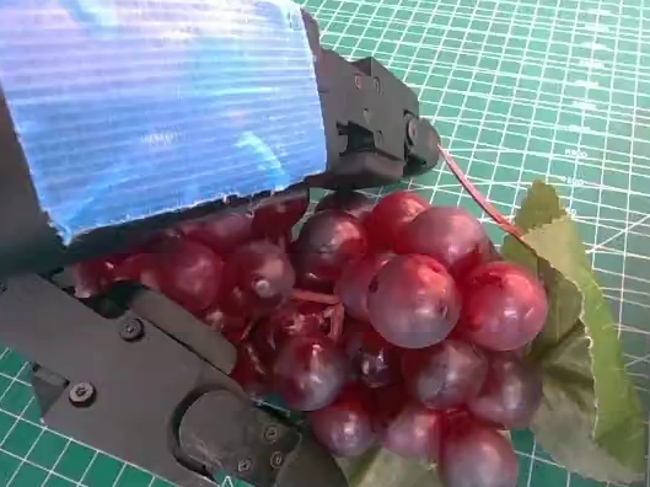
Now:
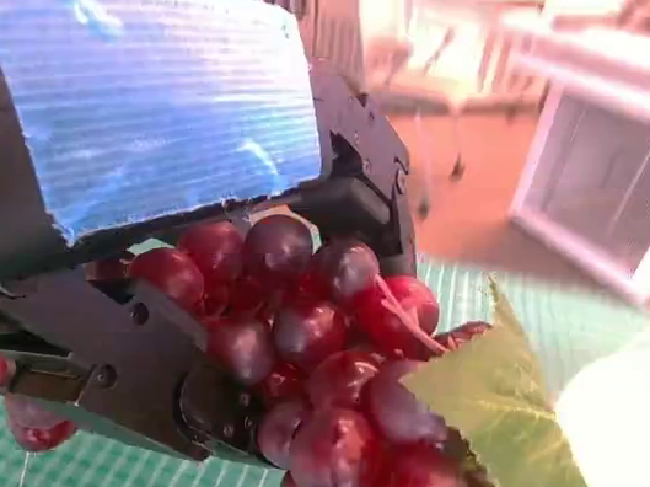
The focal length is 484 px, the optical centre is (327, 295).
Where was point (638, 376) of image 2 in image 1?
out of view
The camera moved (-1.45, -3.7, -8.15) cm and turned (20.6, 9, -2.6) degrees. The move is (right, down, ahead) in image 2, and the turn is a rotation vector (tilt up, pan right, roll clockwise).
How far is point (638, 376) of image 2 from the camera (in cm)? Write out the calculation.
Match in image 1: out of view, so can't triangulate
Depth: about 25.0 cm
